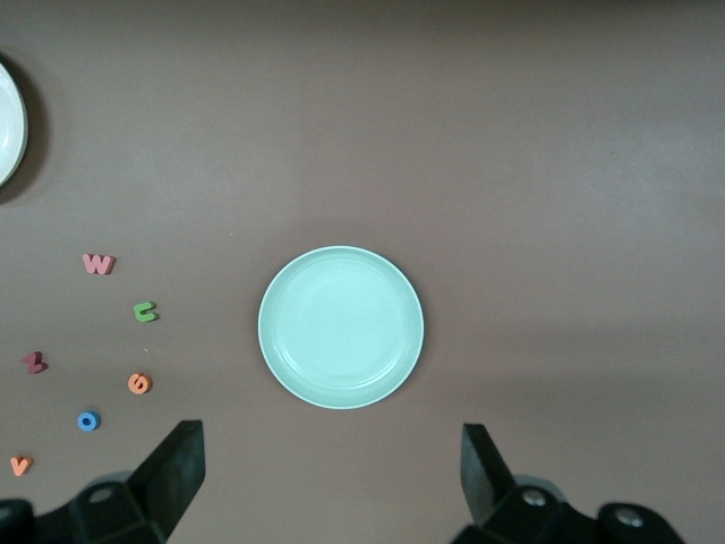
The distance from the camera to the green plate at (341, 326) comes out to 544 mm.
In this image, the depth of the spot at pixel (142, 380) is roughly 561 mm.
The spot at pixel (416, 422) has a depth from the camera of 555 mm.
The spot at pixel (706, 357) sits 531 mm from the camera.
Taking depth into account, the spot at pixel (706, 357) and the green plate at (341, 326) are 448 mm apart.
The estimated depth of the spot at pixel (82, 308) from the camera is 561 mm.
